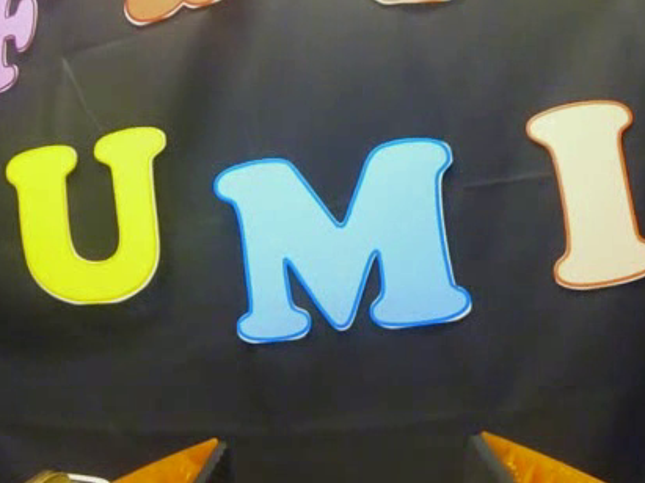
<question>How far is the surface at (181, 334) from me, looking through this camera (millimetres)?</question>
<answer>Estimated at 791mm.</answer>
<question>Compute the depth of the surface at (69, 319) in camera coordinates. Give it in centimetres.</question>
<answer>About 80.4cm from the camera.</answer>
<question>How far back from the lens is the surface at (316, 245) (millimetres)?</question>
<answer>Roughly 763mm from the viewpoint.</answer>
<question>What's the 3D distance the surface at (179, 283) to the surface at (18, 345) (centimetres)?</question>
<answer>Best guess: 37.7cm.</answer>
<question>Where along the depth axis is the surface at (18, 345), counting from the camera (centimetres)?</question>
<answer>81.5cm, roughly.</answer>
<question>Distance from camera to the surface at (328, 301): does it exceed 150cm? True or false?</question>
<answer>False</answer>
